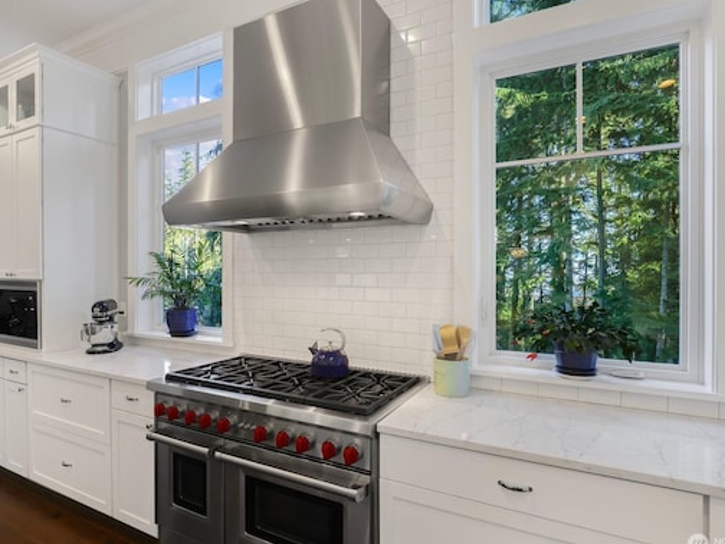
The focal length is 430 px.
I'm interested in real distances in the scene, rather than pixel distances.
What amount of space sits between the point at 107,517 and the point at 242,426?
139cm

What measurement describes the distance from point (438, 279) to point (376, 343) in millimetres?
483

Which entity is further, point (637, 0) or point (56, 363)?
point (56, 363)

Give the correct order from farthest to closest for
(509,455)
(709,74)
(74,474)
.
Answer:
(74,474)
(709,74)
(509,455)

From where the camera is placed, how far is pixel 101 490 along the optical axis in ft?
7.87

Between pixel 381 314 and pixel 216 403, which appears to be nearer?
pixel 216 403

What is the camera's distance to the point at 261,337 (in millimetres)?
2665

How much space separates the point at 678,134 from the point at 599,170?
0.32m

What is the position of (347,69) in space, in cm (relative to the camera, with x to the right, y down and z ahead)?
(-8, -97, 204)

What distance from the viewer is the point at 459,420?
1.67 meters

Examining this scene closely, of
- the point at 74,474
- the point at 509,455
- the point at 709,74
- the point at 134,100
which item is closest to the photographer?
the point at 509,455

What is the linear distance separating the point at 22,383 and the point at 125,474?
1173 mm

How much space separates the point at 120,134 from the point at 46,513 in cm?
271

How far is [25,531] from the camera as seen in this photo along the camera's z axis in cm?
238

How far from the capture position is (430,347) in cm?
222

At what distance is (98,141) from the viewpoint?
3191 mm

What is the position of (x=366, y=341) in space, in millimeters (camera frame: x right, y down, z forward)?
(13, 380, 2369)

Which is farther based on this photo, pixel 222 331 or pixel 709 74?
pixel 222 331

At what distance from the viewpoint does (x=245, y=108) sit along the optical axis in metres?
2.29

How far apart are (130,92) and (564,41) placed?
298cm

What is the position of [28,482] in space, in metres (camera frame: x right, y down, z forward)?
(-2.35, 1.48, 2.89)

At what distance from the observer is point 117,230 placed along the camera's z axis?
10.9 feet

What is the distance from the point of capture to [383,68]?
87.7 inches
